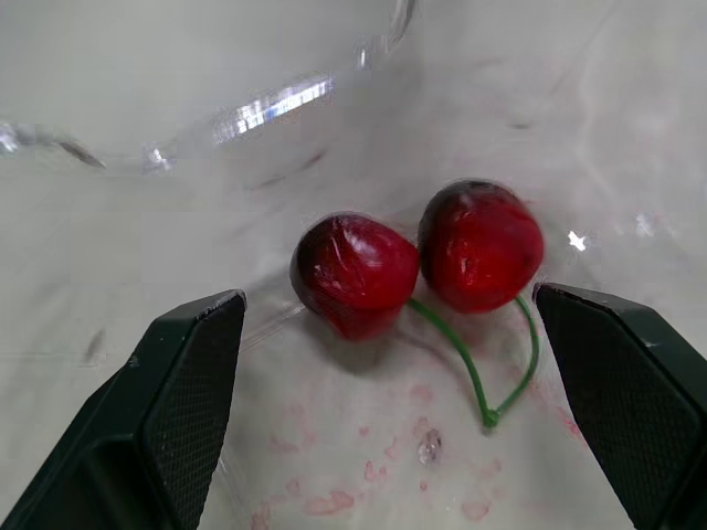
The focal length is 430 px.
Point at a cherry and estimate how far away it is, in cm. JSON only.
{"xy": [479, 240], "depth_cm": 10.1}
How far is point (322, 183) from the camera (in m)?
0.136
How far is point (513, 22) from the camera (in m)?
0.149
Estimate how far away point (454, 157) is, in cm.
13.8
